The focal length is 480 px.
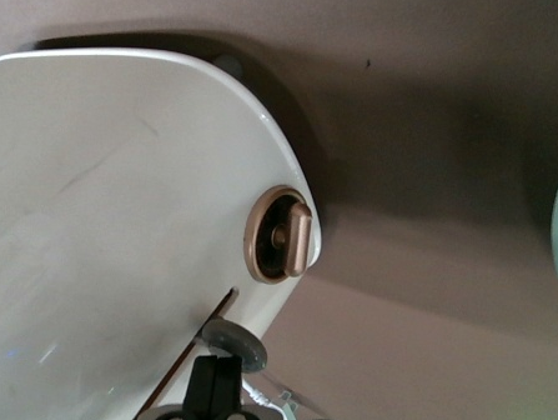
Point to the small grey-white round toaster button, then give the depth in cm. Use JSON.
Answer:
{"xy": [237, 343], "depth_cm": 15.7}

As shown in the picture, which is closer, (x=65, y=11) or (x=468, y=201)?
(x=468, y=201)

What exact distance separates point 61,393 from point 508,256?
0.169 metres

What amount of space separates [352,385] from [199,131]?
0.973 feet

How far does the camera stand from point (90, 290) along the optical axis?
13.9cm

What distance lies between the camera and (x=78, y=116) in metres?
0.172

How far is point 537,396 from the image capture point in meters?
0.259

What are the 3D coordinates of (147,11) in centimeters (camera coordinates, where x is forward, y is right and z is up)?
(20.3, -5.6, 8.5)

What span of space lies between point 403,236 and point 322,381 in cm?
24.8

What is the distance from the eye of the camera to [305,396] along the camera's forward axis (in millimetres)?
491

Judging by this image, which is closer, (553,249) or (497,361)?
(553,249)

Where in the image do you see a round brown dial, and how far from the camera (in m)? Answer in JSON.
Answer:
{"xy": [279, 234], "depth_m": 0.188}

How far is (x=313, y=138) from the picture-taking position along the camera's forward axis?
205 mm

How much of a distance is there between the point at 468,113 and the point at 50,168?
0.139m

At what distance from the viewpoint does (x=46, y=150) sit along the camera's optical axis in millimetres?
162

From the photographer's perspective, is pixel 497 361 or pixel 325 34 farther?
pixel 497 361

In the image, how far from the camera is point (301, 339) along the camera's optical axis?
38.2cm

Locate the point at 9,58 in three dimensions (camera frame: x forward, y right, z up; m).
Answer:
(0.244, -0.142, 0.080)

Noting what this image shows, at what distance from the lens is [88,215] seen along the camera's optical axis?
14.5 cm
